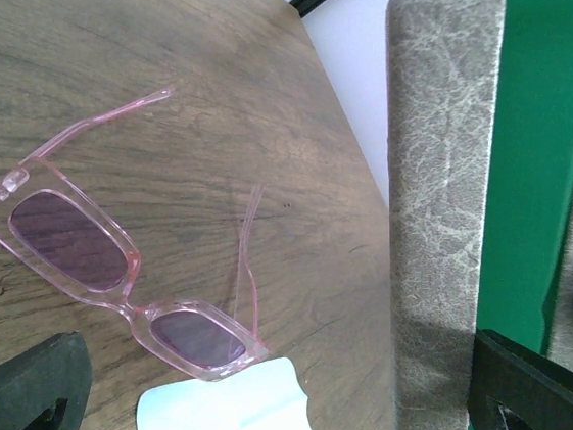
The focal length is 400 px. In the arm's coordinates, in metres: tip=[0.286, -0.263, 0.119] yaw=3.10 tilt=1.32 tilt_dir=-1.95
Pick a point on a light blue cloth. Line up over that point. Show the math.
Light blue cloth: pixel (253, 410)
Going straight down, the gripper lands at: (273, 354)
Error right in the picture ~ 0.122 m (as if seen from straight overhead; perspective puts the point's pixel left of the landing spot)
Error up in the picture ~ 0.029 m (as if seen from straight overhead; perspective puts the point's pixel below the landing spot)
Picture right, in the arm's axes = (cos(yaw), sin(yaw)) = (cos(3.10), sin(3.10)) = (-0.999, 0.042)
Picture up, in the arm's axes = (-sin(yaw), cos(yaw)) = (-0.042, -0.999)
Move = error right * picture right + error up * picture up = 0.122 * (-0.999, 0.042) + 0.029 * (-0.042, -0.999) = (-0.123, -0.024) m
Target = tip + move = (0.286, -0.263) + (-0.123, -0.024) = (0.163, -0.287) m
Distance to move = sqrt((-0.123)**2 + (-0.024)**2) = 0.125 m
Lined up already (within 0.02 m)? 0.125 >= 0.02, so no
